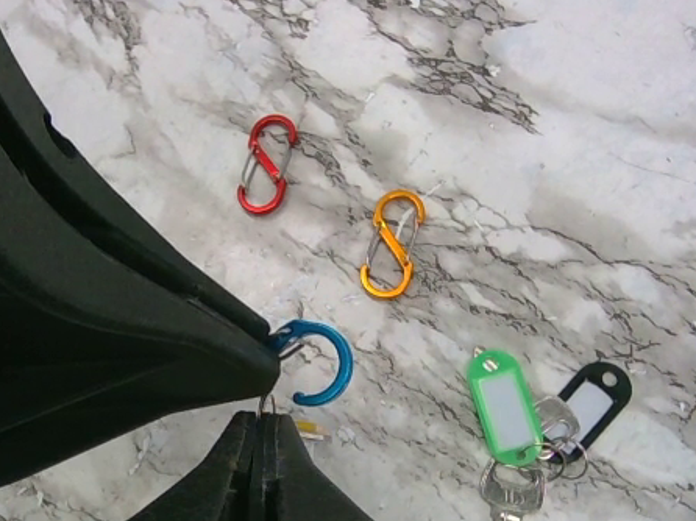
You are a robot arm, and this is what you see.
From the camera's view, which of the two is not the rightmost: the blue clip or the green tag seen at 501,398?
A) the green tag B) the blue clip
B)

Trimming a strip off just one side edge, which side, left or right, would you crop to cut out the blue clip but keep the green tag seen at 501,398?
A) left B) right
A)

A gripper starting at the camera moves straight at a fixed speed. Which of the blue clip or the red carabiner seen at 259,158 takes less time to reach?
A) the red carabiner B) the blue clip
B)

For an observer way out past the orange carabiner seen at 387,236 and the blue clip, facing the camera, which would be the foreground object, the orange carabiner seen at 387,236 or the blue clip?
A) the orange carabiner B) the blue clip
A)

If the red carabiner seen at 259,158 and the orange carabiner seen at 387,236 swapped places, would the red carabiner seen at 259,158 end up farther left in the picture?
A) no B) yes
A)

